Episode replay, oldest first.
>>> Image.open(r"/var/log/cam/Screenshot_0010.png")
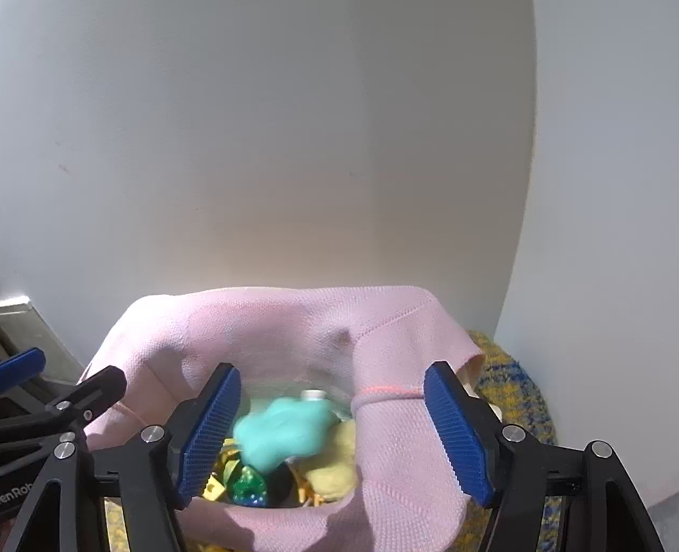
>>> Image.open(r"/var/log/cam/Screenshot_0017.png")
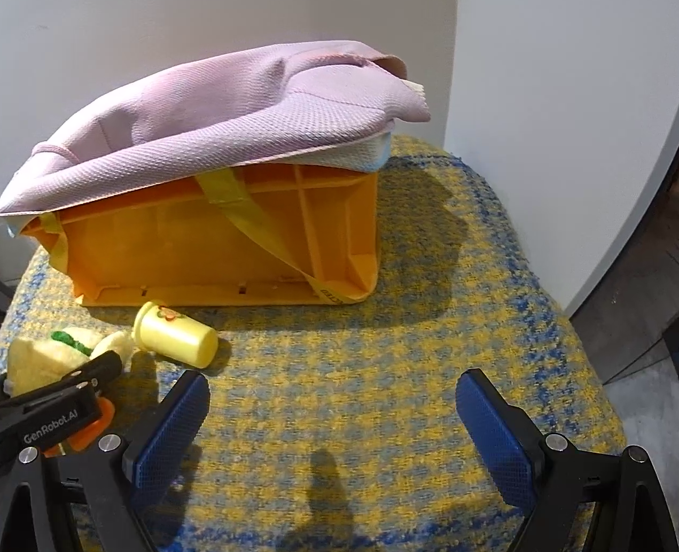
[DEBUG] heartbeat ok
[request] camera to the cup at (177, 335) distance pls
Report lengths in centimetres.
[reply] Measured from the camera, the cup at (177, 335) is 20.1cm away.
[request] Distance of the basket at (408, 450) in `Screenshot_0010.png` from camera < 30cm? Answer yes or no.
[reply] yes
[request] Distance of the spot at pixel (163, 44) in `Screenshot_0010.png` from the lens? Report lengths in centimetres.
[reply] The distance from the camera to the spot at pixel (163, 44) in `Screenshot_0010.png` comes out to 22.7cm.
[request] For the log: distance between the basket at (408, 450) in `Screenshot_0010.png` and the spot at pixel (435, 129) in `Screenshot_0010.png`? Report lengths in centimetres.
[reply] Going straight from the basket at (408, 450) in `Screenshot_0010.png` to the spot at pixel (435, 129) in `Screenshot_0010.png` covers 29.2cm.
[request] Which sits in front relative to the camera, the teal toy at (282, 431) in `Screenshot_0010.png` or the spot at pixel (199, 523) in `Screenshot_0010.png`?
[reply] Looking at the teal toy at (282, 431) in `Screenshot_0010.png` and the spot at pixel (199, 523) in `Screenshot_0010.png`, the camera sits closer to the spot at pixel (199, 523) in `Screenshot_0010.png`.
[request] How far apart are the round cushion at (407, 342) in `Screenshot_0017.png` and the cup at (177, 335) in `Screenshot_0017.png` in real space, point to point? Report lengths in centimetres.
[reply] The distance from the round cushion at (407, 342) in `Screenshot_0017.png` to the cup at (177, 335) in `Screenshot_0017.png` is 16.0cm.
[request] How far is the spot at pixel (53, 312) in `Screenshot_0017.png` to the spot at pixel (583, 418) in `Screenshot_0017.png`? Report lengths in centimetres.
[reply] The spot at pixel (53, 312) in `Screenshot_0017.png` and the spot at pixel (583, 418) in `Screenshot_0017.png` are 47.7cm apart.
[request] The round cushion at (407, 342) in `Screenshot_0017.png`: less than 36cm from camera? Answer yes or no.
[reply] yes
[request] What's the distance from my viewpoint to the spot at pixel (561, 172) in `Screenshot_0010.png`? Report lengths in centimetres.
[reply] The spot at pixel (561, 172) in `Screenshot_0010.png` sits 25.5cm from the camera.
